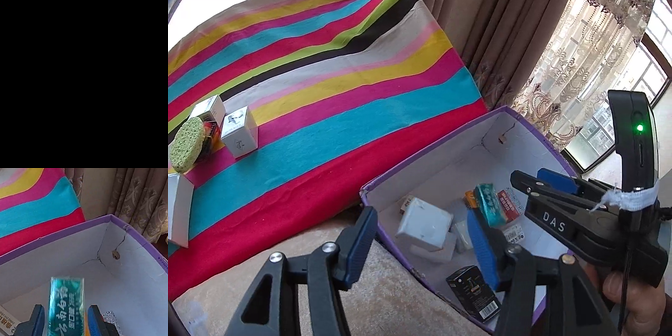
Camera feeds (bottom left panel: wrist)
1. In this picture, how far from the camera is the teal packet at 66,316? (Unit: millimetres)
95 mm
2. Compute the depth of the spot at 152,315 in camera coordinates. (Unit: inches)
10.0 in
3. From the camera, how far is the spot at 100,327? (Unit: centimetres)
8.8 cm
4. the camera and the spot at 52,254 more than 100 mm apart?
yes
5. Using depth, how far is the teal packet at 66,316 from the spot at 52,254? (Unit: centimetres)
15.0 cm
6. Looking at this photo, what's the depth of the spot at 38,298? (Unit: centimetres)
26.4 cm
